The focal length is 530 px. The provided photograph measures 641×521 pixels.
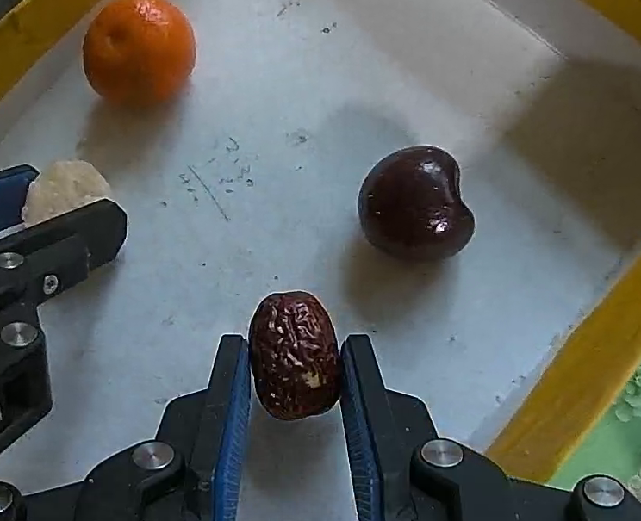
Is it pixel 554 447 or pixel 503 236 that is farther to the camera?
pixel 503 236

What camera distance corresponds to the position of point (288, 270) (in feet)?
0.483

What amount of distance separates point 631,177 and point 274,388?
0.116 m

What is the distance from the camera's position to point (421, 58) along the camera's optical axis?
153mm

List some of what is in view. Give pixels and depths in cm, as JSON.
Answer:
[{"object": "dark cherry", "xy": [416, 204], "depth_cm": 12.4}, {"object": "wrinkled red date", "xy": [294, 357], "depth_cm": 11.2}, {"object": "orange mandarin", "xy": [139, 49], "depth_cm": 13.8}]

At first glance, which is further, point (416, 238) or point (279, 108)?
point (279, 108)

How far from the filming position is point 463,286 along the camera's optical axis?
13.9 centimetres

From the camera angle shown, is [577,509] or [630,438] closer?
[577,509]

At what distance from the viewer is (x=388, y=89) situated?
153 mm

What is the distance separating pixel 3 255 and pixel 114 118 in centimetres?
7.7

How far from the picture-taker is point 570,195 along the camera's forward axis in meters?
0.139

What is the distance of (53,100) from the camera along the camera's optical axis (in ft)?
0.562

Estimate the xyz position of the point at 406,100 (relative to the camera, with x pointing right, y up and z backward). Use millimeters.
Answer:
(26, 47, -152)

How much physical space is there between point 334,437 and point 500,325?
5.3 cm

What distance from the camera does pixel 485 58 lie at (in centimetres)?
15.0

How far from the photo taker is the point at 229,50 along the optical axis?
16.4 cm

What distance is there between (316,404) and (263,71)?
105 mm

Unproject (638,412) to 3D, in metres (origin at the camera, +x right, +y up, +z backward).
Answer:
(0.089, -0.044, -0.125)
